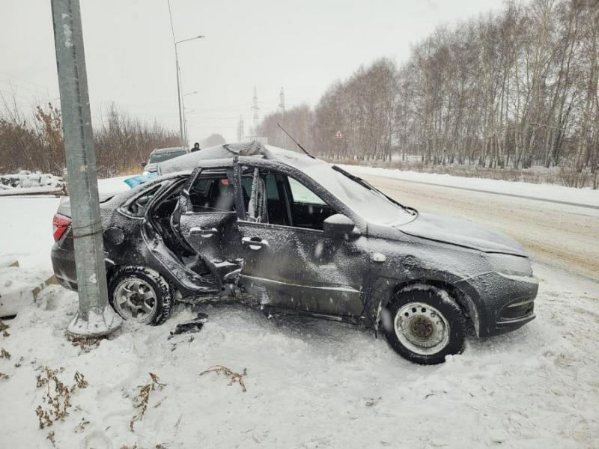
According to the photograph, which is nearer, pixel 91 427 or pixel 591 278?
pixel 91 427

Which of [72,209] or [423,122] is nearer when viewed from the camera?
[72,209]

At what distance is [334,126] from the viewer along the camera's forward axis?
63938 mm

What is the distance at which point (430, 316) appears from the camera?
118 inches

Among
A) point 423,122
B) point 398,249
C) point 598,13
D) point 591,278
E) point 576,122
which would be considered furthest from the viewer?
point 423,122

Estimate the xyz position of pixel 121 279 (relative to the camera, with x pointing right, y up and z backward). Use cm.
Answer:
(-175, -54, -368)

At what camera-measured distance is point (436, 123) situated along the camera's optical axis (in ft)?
145

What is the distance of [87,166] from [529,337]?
410 centimetres

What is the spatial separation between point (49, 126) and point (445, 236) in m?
15.7

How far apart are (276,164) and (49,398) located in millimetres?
2522

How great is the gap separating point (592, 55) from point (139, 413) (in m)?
29.8

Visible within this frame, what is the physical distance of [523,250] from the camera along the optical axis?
338 cm

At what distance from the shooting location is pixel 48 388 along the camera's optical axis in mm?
2580

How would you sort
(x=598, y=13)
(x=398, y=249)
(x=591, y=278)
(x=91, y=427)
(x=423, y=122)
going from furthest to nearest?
(x=423, y=122) → (x=598, y=13) → (x=591, y=278) → (x=398, y=249) → (x=91, y=427)

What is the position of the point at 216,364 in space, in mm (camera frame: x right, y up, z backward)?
(-687, -1155, -3070)

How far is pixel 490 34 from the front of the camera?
33.7 meters

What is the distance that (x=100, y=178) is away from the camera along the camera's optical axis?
20203 mm

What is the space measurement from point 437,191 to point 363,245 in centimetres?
1276

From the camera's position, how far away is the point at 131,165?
23734 millimetres

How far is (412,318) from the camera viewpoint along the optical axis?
120 inches

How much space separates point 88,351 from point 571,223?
31.8 feet

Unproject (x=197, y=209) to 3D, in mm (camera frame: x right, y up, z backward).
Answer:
(-1051, 158, -3836)

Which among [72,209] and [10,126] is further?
[10,126]
